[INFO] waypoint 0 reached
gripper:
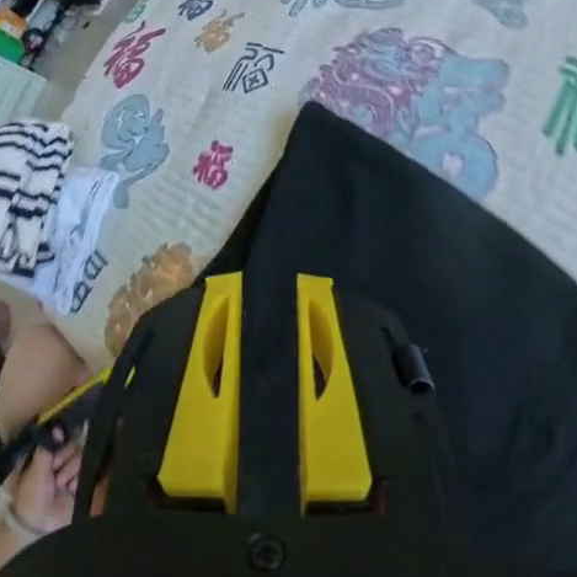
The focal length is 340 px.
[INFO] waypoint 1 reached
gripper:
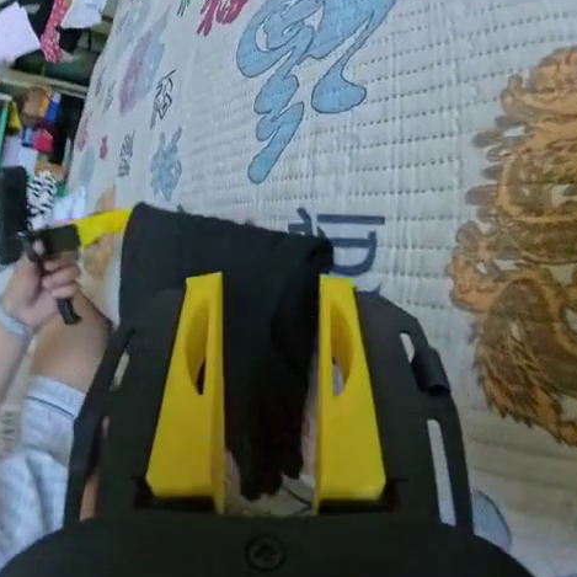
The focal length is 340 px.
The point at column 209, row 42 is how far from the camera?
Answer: 28.1 centimeters
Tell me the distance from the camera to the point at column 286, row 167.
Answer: 20.6 centimeters
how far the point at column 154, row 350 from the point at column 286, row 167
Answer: 15.5 centimeters
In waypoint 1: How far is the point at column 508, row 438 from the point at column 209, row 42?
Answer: 37.8 centimeters
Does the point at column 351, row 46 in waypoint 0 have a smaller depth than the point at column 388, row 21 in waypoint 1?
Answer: No
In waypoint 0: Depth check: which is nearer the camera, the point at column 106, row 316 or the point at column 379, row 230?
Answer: The point at column 379, row 230
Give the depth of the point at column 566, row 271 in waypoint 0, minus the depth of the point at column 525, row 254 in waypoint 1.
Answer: 7.7 centimeters
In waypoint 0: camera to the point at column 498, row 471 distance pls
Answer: 18.6 centimeters
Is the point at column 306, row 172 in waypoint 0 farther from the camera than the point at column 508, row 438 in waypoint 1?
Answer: Yes
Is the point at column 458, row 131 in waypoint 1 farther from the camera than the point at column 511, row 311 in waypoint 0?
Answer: No
